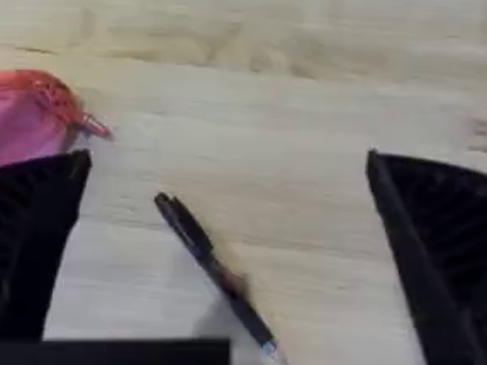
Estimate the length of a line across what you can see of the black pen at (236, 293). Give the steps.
Real size ≈ 13.3 cm
Opposite edges: (162, 192), (277, 349)
Size in the image = √((277 - 162)² + (349 - 192)²) = 195 px
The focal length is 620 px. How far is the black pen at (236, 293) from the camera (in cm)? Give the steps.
Depth = focal length · real size / size in the image = 620 · 13.3 / 195 = 42.3 cm
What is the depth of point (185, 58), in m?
0.506
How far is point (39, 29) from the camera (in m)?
0.527
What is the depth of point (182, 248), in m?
0.442
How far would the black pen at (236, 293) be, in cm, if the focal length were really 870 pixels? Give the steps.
Depth = focal length · real size / size in the image = 870 · 13.3 / 195 = 59.3 cm
